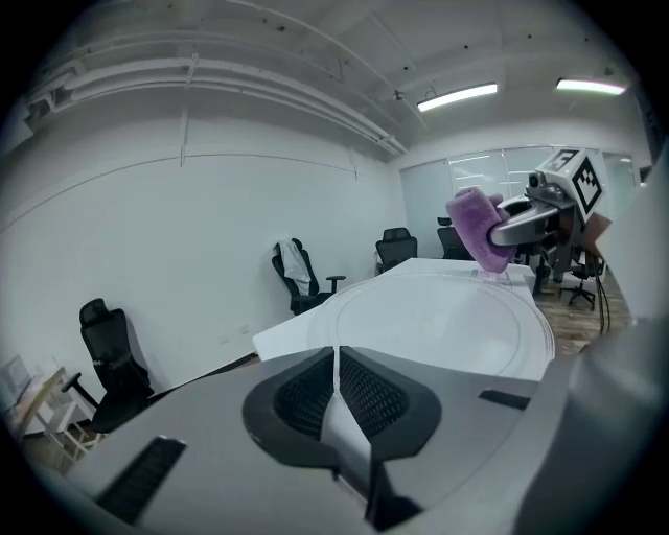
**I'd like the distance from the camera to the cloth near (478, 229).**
About 0.14 meters.

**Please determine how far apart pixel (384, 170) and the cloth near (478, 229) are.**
About 3.74 meters.

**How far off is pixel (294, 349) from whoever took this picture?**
About 0.15 meters.

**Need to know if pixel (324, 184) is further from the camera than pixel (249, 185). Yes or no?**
Yes.

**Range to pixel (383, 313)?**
About 0.16 meters.

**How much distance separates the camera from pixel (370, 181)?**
About 2.73 meters.

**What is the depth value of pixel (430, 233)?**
About 3.05 meters.

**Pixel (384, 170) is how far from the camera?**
About 3.07 meters.

